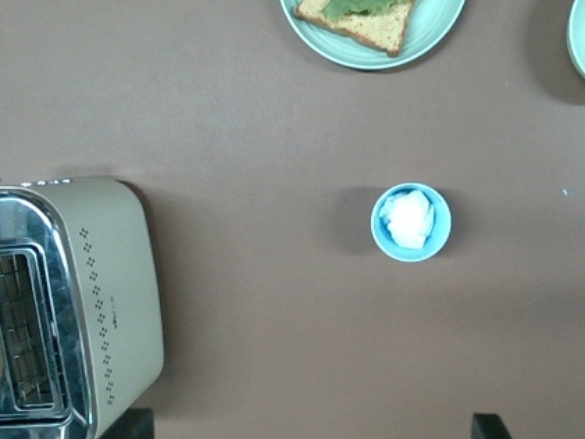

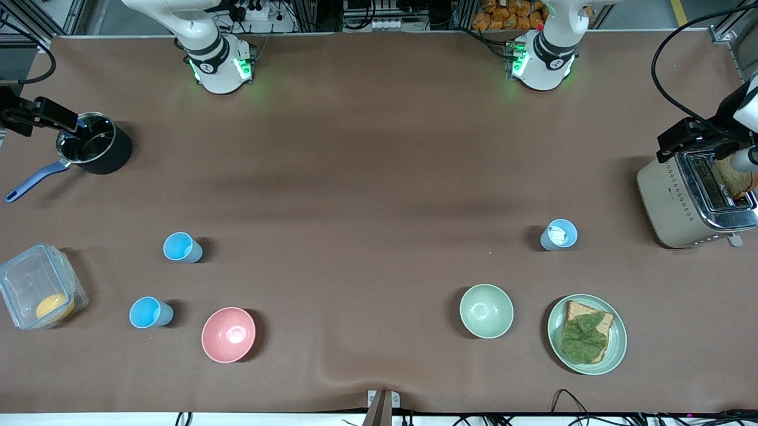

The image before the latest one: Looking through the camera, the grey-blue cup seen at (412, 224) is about 0.565 m away.
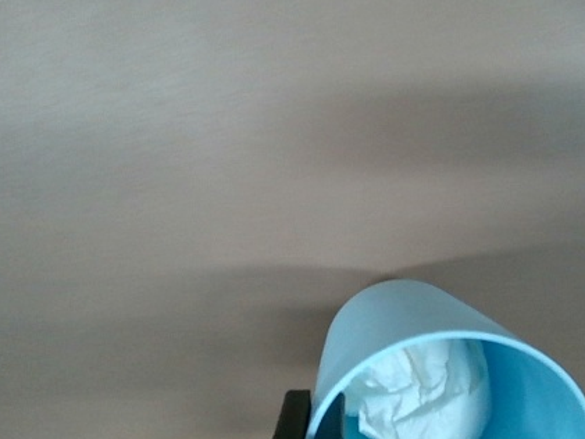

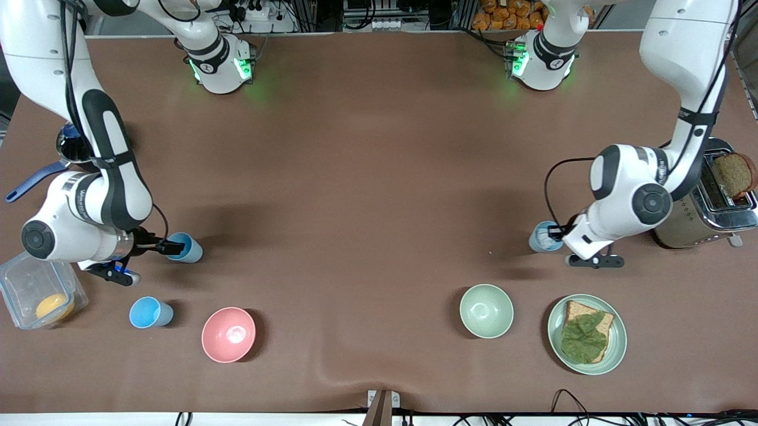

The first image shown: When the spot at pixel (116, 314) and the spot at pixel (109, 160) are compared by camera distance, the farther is the spot at pixel (109, 160).
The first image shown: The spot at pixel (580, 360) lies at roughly 0.580 m from the camera.
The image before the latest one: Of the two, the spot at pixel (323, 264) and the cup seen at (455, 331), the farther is the spot at pixel (323, 264).
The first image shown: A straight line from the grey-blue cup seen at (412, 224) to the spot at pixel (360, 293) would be 0.105 m long.
